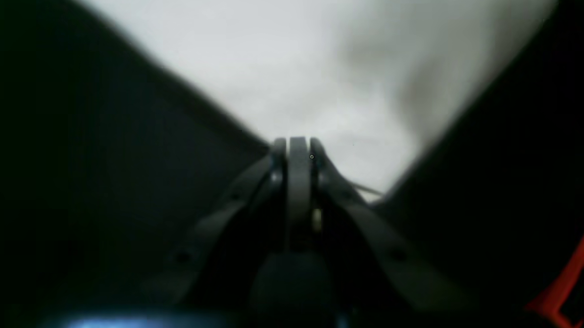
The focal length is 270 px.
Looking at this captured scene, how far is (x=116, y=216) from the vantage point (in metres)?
0.163

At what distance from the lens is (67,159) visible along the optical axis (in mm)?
164

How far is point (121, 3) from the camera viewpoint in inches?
5.67

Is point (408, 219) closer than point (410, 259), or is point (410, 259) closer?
point (410, 259)

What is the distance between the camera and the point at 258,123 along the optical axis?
0.457 feet

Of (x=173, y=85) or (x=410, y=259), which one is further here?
(x=173, y=85)

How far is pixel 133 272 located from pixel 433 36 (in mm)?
209

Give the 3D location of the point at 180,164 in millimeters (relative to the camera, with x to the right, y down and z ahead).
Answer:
(-62, 0, 150)

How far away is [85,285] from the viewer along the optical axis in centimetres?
17.2

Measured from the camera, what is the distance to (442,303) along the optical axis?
0.169 ft

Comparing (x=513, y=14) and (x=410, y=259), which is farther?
(x=513, y=14)

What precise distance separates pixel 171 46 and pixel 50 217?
5.32 inches

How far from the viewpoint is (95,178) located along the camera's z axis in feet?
0.532

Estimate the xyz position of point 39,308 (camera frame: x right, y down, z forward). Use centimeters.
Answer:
(-17.3, 10.0, 18.1)

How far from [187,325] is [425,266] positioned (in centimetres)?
5.0

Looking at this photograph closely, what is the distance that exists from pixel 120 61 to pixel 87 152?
0.058 m

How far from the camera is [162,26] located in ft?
0.467

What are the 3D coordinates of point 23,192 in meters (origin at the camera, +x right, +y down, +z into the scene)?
(-0.174, 0.019, 0.173)

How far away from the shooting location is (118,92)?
15.2cm

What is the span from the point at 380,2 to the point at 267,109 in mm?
72

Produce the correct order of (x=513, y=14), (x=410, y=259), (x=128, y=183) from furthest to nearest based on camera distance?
(x=128, y=183) > (x=513, y=14) > (x=410, y=259)

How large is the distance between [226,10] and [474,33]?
0.383ft

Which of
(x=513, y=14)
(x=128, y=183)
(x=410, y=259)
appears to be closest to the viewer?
(x=410, y=259)
